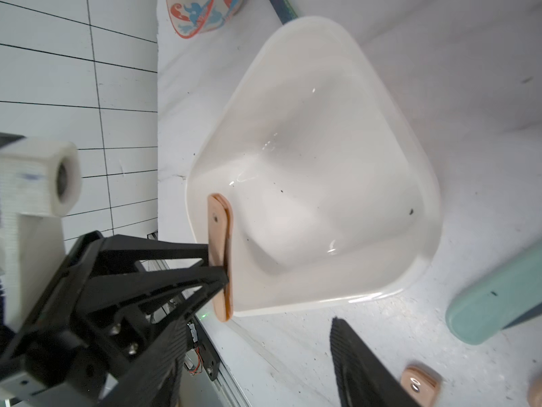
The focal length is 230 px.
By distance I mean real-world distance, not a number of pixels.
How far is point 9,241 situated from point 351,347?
15.4 centimetres

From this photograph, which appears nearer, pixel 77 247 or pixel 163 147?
pixel 77 247

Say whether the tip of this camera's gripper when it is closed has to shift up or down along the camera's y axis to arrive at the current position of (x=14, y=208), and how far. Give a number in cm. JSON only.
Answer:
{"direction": "up", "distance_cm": 4.9}

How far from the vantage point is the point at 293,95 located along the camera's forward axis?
218mm

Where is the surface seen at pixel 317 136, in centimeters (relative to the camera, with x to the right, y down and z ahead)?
(4.1, -5.7, 21.0)

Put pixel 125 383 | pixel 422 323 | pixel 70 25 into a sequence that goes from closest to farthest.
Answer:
pixel 125 383 → pixel 422 323 → pixel 70 25

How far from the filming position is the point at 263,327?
1.045 ft

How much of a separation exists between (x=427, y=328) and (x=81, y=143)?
0.632m

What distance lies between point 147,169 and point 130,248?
0.500m

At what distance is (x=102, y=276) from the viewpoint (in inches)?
5.00

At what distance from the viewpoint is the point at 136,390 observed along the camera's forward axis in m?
0.059

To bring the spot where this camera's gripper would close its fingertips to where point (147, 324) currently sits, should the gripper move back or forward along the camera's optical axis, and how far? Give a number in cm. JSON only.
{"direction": "forward", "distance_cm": 5.0}

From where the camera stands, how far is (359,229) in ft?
0.648

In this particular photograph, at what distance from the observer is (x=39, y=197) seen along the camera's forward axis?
0.098 m

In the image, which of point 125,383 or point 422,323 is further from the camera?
point 422,323

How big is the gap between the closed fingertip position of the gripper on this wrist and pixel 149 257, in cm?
10.4

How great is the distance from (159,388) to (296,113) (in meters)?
0.212

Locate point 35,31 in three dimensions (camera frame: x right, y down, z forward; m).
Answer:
(-0.402, -0.274, 0.361)

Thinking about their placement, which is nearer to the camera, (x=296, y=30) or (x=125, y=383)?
(x=125, y=383)

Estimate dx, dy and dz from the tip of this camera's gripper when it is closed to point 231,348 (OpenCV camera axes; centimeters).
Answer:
(-6.5, 18.6, 30.1)

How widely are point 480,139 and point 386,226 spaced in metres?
0.074

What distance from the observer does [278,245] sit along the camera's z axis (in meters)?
0.266

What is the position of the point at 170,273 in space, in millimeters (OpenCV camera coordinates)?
(-64, 42, 141)

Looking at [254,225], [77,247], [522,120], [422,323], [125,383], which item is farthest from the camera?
[254,225]

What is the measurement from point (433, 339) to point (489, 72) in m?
0.162

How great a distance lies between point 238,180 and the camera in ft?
0.982

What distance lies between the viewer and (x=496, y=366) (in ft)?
0.494
